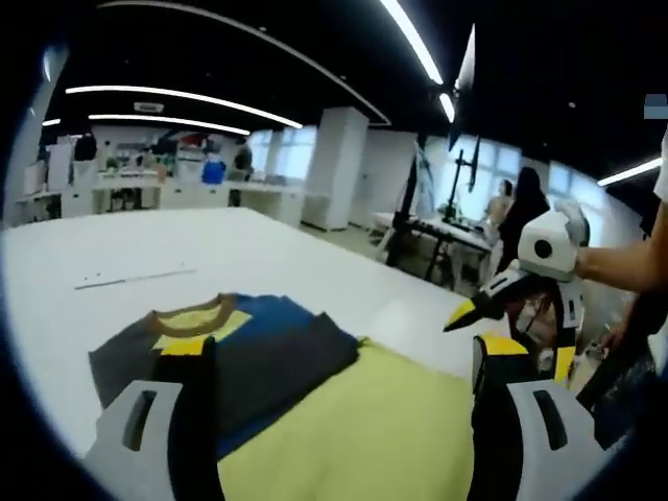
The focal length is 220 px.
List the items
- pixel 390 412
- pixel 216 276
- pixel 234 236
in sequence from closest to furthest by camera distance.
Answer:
1. pixel 390 412
2. pixel 216 276
3. pixel 234 236

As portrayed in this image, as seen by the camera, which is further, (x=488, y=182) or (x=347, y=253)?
(x=488, y=182)

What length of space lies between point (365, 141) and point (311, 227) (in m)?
2.338

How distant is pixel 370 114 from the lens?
13.359ft

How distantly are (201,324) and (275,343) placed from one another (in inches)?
3.98

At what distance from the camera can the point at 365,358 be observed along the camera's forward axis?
259mm

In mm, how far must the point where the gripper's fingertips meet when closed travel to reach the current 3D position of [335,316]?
225

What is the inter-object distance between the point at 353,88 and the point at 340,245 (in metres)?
2.605

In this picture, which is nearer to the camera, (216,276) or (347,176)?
(216,276)

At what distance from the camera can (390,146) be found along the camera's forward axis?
14.264 feet

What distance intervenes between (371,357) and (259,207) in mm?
3119

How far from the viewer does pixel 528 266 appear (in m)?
0.200

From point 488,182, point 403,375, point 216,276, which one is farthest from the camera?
point 488,182

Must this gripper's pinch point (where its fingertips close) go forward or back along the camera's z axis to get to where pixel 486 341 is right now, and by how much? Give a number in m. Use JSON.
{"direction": "back", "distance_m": 0.041}

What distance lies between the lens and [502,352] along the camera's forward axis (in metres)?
0.072

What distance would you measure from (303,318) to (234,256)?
10.51 inches

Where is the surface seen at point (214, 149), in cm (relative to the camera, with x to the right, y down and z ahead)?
(-306.8, -229.8, 425.3)

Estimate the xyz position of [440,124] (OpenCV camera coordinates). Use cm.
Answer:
(199.8, -249.6, 373.0)

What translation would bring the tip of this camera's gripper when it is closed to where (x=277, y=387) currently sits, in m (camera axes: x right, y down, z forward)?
(-0.064, 0.091, 0.058)

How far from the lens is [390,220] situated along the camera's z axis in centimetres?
200.6

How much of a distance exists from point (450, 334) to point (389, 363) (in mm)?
152

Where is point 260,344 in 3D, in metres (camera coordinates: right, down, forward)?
(-0.098, 0.117, 0.231)

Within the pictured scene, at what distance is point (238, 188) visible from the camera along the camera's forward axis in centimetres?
228.6

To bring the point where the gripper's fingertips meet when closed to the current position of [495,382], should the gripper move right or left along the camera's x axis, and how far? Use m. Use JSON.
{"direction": "right", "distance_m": 0.061}

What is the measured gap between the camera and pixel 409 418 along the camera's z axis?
17.5 centimetres

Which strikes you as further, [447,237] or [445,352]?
[447,237]

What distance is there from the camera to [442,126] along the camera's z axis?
147.02 inches
